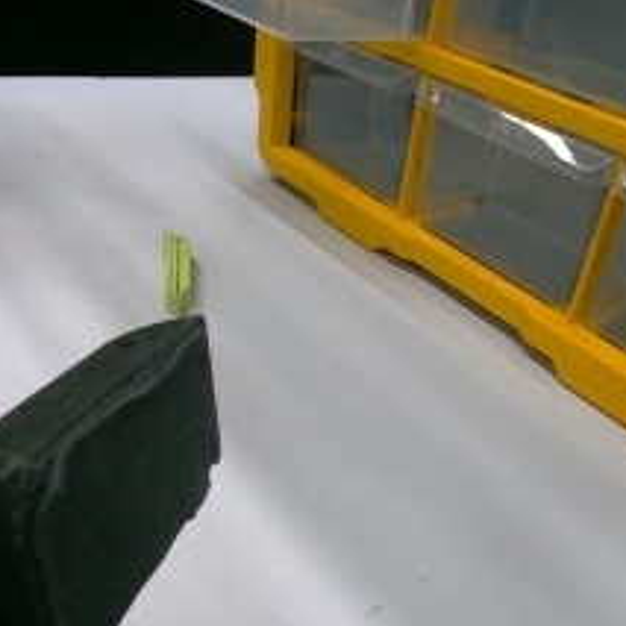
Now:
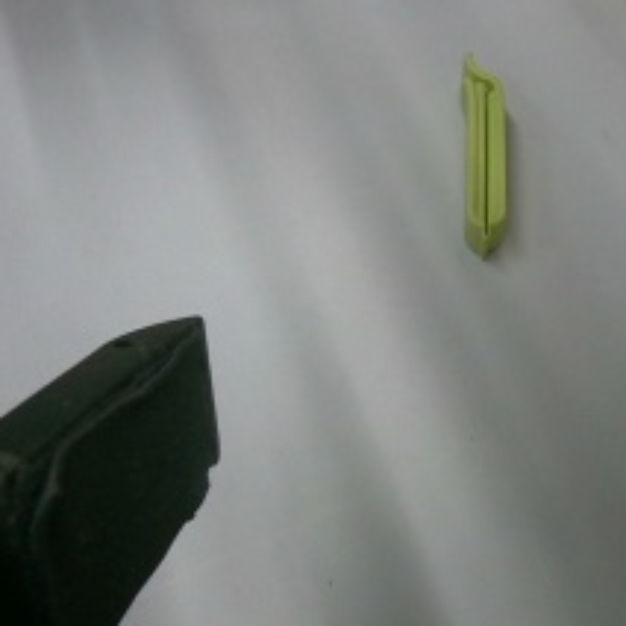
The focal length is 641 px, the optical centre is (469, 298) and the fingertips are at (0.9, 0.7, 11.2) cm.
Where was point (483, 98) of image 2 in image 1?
[176, 245]
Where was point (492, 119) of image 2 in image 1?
[181, 250]
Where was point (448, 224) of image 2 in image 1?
[155, 304]
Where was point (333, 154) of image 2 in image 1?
[76, 279]
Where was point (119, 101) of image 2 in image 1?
out of view
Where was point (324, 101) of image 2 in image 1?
[70, 257]
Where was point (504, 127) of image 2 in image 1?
[188, 254]
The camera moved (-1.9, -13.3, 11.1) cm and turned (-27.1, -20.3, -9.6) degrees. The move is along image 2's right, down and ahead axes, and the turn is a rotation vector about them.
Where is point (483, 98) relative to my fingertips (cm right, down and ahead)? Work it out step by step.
Match in image 1: (176, 245)
Lens distortion: small
Corrected for the turn = (176, 245) rotated by (27.1, 20.3, 9.6) degrees = (437, -115)
Disparity in y = -115 − 98 = -213 px
Pixels from centre = -115 − 298 = -413 px
Depth = (focal length × move down − pixels from centre × move ahead) / disparity = (641 × (-13.3) − (-413) × 11.1) / (-213) = (-8525.3 − (-4584.3)) / (-213) = -3941 / (-213) = 18.5 cm
Right of the camera = (x − centre x) × depth / focal length = (483 − 469) × 18.5 / 641 = 0.4 cm
Down from the camera = (y − centre y) × depth / focal length = (98 − 298) × 18.5 / 641 = -5.8 cm
From the fingertips = (right, down, depth) − fingertips = (0.4, -5.8, 18.5) − (0.9, 0.7, 11.2) = (-0.5, -6.5, 7.3) cm
If I closed now, would that point be between the fingertips? no
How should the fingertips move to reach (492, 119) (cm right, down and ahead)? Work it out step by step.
Match in image 1: (181, 250)
Lens distortion: small
Corrected for the turn = (181, 250) rotated by (27.1, 20.3, 9.6) degrees = (442, -108)
Disparity in y = -108 − 119 = -227 px
Pixels from centre = -108 − 298 = -406 px
Depth = (focal length × move down − pixels from centre × move ahead) / disparity = (641 × (-13.3) − (-406) × 11.1) / (-227) = (-8525.3 − (-4506.6)) / (-227) = -4018.7 / (-227) = 17.7 cm
Right of the camera = (x − centre x) × depth / focal length = (492 − 469) × 17.7 / 641 = 0.6 cm
Down from the camera = (y − centre y) × depth / focal length = (119 − 298) × 17.7 / 641 = -4.9 cm
From the fingertips = (right, down, depth) − fingertips = (0.6, -4.9, 17.7) − (0.9, 0.7, 11.2) = (-0.3, -5.6, 6.5) cm
If I closed now, would that point be between the fingertips? no
